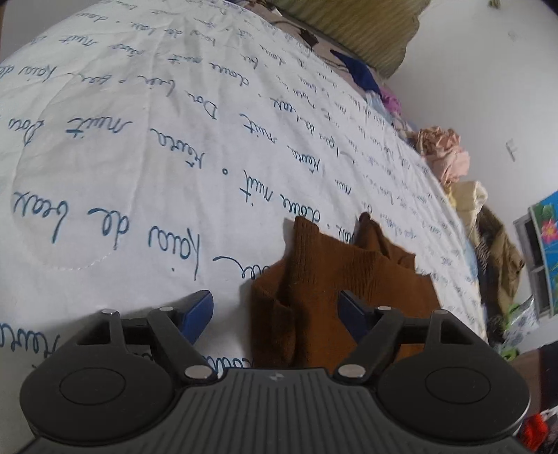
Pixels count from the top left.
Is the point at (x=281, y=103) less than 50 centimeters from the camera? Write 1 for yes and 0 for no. 1
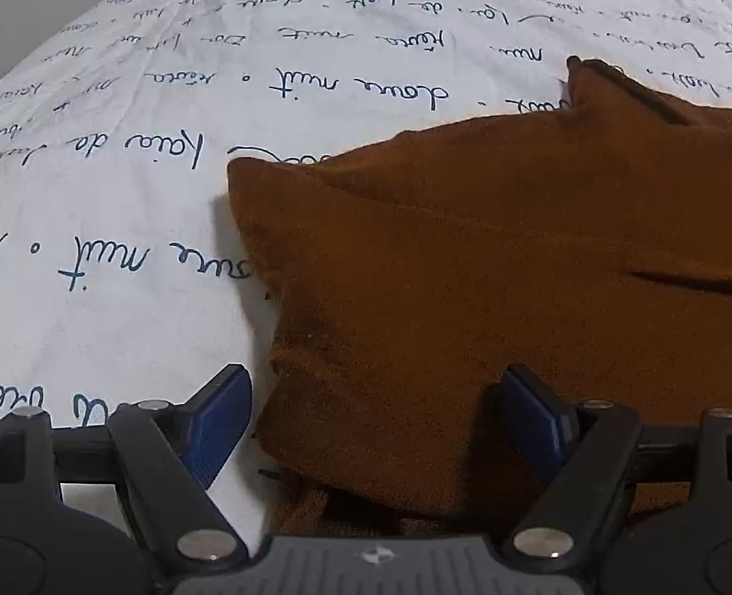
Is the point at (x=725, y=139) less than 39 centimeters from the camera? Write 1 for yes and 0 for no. 1
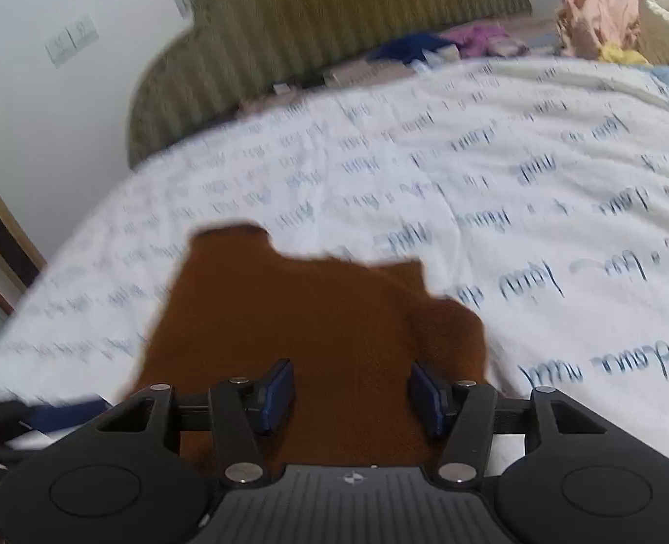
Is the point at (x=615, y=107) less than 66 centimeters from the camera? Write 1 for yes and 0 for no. 1
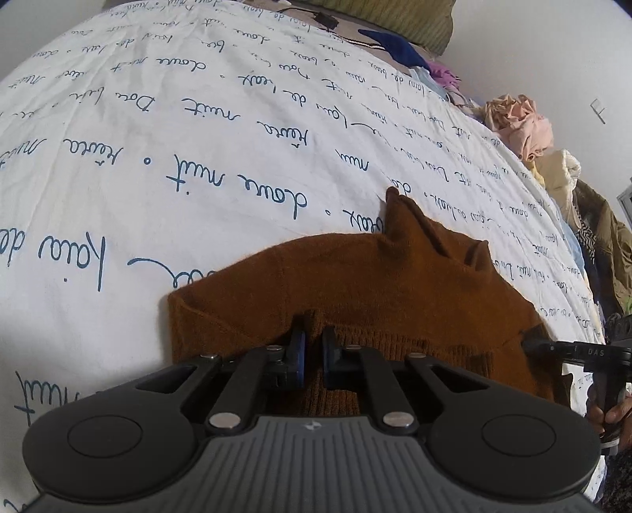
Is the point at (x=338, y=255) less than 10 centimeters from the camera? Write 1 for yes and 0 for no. 0
